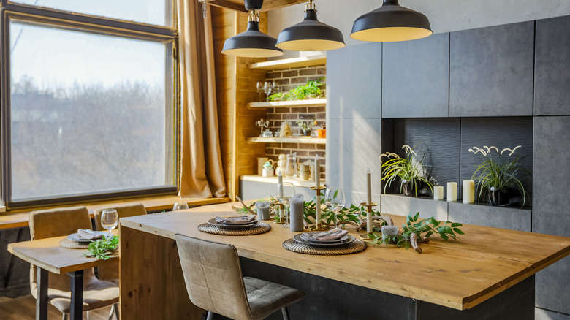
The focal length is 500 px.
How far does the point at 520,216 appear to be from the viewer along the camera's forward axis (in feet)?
11.1

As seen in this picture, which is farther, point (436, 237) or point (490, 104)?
point (490, 104)

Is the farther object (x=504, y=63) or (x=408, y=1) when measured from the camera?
(x=408, y=1)

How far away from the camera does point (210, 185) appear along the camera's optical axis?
541 centimetres

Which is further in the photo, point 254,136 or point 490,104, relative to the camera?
point 254,136

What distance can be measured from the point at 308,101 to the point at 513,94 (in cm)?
192

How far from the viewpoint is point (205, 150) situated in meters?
5.39

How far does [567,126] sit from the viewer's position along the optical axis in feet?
10.4

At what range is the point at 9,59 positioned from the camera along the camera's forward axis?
4133mm

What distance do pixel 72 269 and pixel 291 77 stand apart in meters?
3.34

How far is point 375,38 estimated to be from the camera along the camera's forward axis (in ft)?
8.02

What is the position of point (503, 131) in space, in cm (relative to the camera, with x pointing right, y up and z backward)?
(163, 22, -376)

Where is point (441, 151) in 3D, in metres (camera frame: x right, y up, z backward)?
(1.27, 0.07, -4.12)

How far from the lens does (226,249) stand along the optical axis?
1997 millimetres

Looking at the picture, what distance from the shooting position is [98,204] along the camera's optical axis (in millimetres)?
4711

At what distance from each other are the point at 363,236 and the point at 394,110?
195 centimetres

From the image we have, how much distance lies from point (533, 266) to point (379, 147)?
7.71 ft

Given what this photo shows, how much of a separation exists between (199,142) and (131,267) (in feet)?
8.18

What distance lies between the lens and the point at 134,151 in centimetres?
508

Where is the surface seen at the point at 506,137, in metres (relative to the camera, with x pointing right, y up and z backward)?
(1.65, 0.17, -3.75)

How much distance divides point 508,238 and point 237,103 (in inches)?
136

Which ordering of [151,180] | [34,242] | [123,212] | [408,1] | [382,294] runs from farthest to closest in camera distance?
[151,180]
[408,1]
[123,212]
[34,242]
[382,294]

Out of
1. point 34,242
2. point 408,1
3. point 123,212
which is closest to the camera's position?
point 34,242
